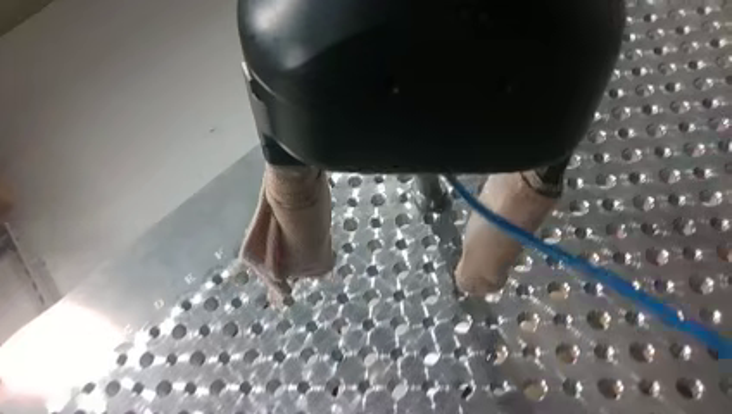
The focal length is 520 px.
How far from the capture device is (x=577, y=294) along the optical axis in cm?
22.9

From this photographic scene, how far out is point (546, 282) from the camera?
0.771 feet

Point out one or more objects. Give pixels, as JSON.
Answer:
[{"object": "blue cable", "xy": [606, 282]}]

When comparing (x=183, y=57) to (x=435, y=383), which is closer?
(x=435, y=383)

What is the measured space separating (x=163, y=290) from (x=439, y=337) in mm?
152

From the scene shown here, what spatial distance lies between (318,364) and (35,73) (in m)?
1.91

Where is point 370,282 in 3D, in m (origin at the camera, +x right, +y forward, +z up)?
(-0.001, 0.256, -0.029)

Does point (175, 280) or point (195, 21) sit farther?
point (195, 21)

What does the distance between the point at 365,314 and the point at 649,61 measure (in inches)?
8.20

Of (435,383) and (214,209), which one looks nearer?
(435,383)

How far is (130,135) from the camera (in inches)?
56.43

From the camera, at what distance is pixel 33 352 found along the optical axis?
0.28 m

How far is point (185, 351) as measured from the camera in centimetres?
26.0

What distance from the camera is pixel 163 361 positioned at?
260 mm

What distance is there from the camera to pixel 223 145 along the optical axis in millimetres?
1329

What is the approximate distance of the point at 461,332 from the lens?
23.3cm

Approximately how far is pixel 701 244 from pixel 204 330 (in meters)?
0.23

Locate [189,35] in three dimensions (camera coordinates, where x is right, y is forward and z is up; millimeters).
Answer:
(-566, 1629, 582)
